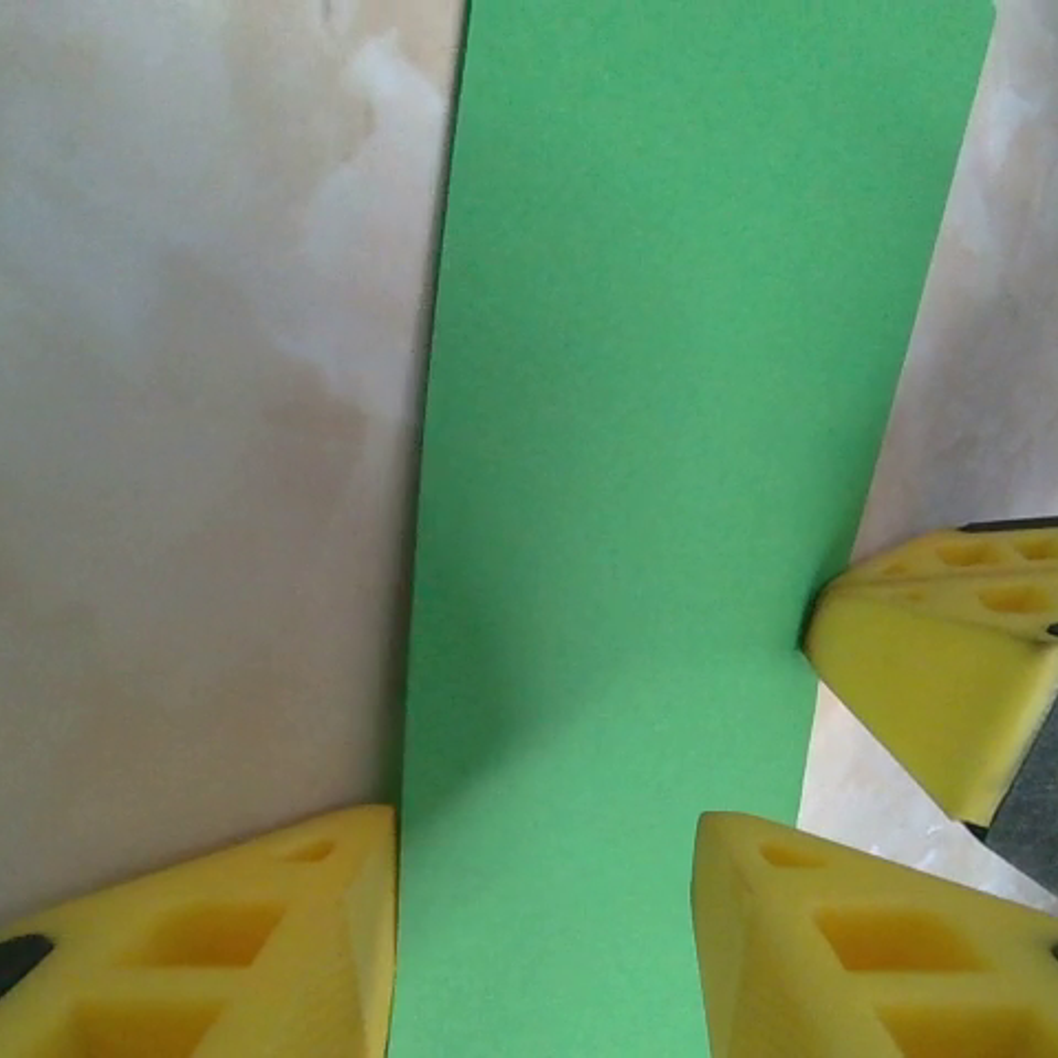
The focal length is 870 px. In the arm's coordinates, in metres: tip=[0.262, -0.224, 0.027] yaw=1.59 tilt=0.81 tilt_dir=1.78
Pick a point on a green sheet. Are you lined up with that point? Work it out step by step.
Green sheet: at (699, 188)
Spot straight below the gripper: (463, 798)
Gap right in the picture ≈ 0.037 m
Gap up in the picture ≈ 0.069 m
Picture right, in the arm's axes = (cos(yaw), sin(yaw)) = (cos(1.59), sin(1.59)) = (-0.019, 1.000)
Picture up, in the arm's axes = (-sin(yaw), cos(yaw)) = (-1.000, -0.019)
Move = gap right × picture right + gap up × picture up = 0.037 × (-0.019, 1.000) + 0.069 × (-1.000, -0.019) = (-0.070, 0.036) m
New position = tip + move = (0.262, -0.224) + (-0.070, 0.036) = (0.192, -0.188) m
Distance to move = √((-0.070)² + 0.036²) = 0.079 m
Lined up (within 0.02 m)? 0.079 ≥ 0.02, so no
